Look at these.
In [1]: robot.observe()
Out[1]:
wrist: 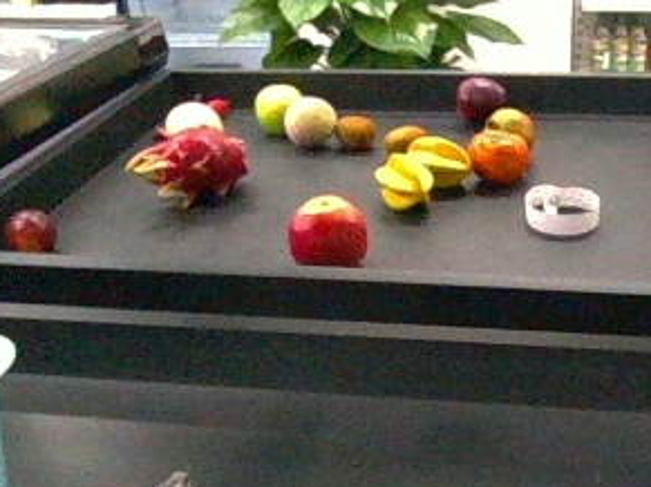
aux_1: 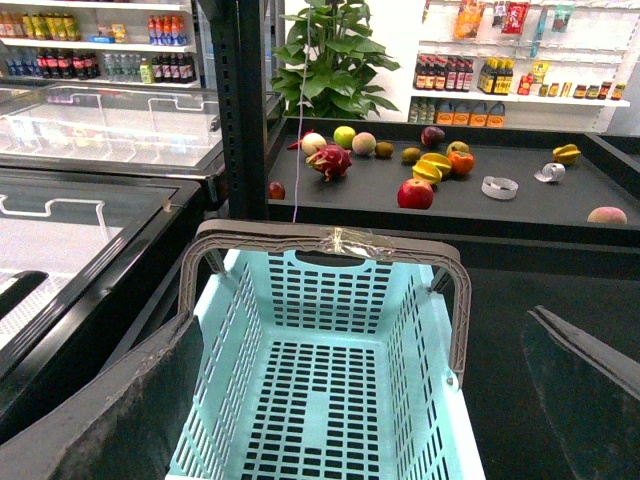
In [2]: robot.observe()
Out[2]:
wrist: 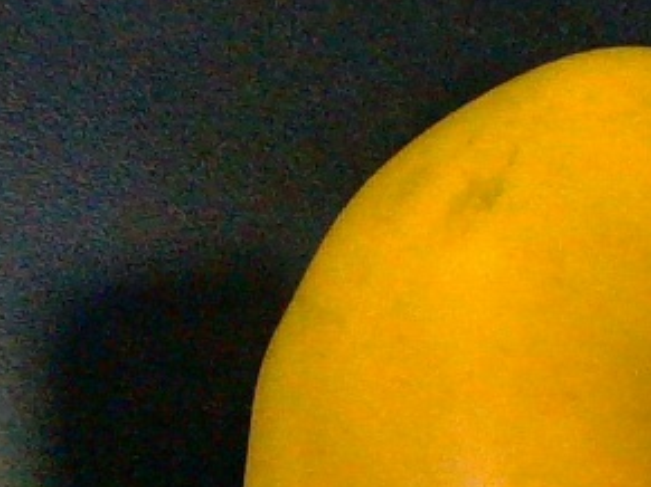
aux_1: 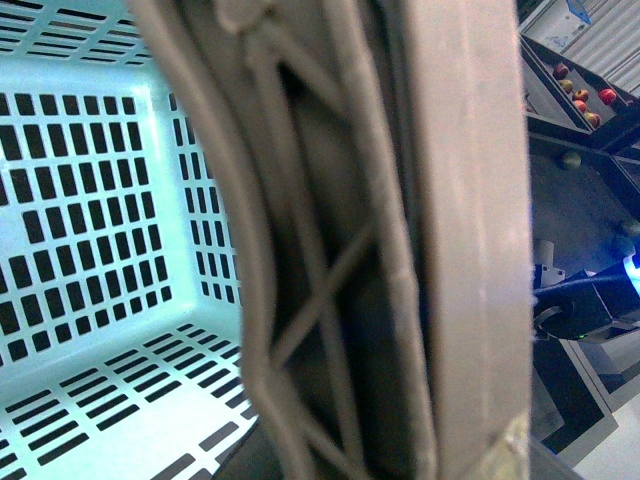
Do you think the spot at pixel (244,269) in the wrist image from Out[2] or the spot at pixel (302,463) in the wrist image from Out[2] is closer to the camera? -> spot at pixel (302,463) in the wrist image from Out[2]
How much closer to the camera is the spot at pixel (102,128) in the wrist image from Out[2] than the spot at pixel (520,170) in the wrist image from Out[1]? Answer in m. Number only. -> 1.16
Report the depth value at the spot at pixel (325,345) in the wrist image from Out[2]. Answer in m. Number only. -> 0.08
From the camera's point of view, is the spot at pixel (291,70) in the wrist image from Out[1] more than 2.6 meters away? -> no
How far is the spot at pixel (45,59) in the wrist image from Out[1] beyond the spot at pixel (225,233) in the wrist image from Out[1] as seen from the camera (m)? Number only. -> 0.29
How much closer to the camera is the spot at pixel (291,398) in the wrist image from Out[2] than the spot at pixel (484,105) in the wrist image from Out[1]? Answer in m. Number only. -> 1.39
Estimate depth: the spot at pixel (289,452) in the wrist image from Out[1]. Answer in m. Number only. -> 0.79
